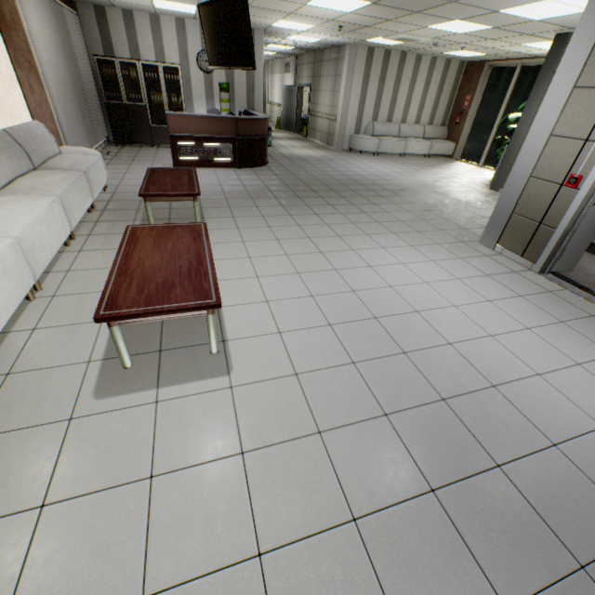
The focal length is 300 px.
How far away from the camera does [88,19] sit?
26.0 feet

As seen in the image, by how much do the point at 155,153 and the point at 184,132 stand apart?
7.28ft

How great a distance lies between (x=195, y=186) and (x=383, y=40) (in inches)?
336

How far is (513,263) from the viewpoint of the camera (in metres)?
4.35

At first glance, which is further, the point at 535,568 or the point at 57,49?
the point at 57,49

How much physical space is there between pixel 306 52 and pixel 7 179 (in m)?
13.9

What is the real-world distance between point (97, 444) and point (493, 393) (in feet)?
9.09

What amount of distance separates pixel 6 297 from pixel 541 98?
33.6ft

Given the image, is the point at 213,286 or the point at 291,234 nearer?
the point at 213,286

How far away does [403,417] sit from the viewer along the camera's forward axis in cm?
208

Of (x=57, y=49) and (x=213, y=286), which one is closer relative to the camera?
(x=213, y=286)

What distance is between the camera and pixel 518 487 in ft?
5.74

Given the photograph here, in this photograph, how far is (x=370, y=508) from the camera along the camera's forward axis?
1603 millimetres

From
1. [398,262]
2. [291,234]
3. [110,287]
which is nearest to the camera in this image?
[110,287]

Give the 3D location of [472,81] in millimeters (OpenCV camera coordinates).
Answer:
(6687, -8248, 11352)

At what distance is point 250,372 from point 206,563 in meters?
1.14

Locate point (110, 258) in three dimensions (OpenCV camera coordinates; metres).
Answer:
(-2.24, -0.46, 3.56)

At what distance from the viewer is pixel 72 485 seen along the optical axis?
62.2 inches

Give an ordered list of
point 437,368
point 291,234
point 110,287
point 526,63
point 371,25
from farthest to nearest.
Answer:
point 526,63 → point 371,25 → point 291,234 → point 437,368 → point 110,287

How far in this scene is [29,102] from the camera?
4.87 m

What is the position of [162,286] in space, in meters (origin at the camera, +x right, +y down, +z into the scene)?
(-1.01, -0.08, 2.23)

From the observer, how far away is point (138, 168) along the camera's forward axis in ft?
23.6

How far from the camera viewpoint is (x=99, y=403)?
6.51 ft
